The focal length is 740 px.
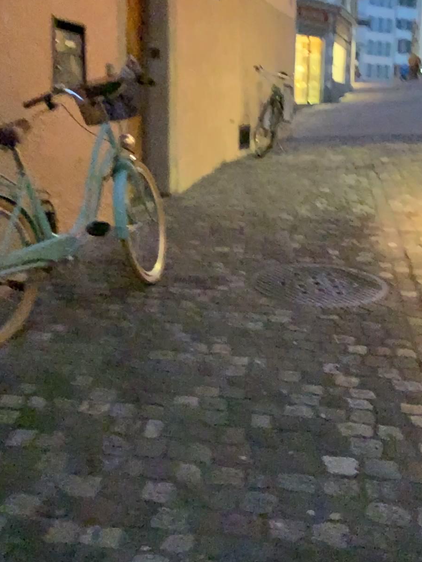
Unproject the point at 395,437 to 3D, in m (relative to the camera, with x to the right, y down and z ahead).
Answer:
(0.57, 0.48, 2.34)

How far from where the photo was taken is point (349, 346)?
299 centimetres

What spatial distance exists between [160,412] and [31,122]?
6.56ft

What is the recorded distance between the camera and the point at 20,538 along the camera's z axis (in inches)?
72.8

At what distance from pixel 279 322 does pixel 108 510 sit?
56.4 inches

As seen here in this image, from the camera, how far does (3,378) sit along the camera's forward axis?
2.68 metres

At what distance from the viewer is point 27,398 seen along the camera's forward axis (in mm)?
2510

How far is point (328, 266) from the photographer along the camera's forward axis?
393 cm

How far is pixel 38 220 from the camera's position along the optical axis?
312cm

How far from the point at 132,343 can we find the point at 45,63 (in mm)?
1846

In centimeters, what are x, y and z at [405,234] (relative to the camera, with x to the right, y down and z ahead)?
(118, -28, 452)

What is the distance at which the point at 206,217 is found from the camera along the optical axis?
4859 mm

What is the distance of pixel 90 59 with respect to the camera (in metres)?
4.54

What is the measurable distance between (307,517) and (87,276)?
79.6 inches

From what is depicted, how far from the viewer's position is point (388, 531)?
6.25 ft

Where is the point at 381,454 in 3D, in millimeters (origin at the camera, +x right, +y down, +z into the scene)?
(506, 518, 2246)
